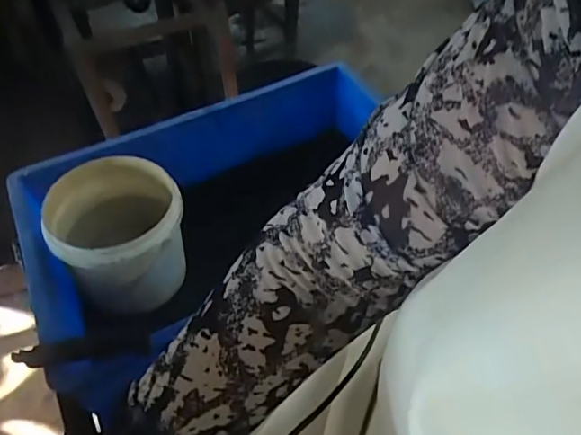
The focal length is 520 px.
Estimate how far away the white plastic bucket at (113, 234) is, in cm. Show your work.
Edges: (113, 156), (113, 313)
Real size ≈ 19.9 cm
Size in the image = 313 - 156 = 157 px
Distance from the camera = focal length * real size / size in the image = 520 * 19.9 / 157 = 65.9 cm
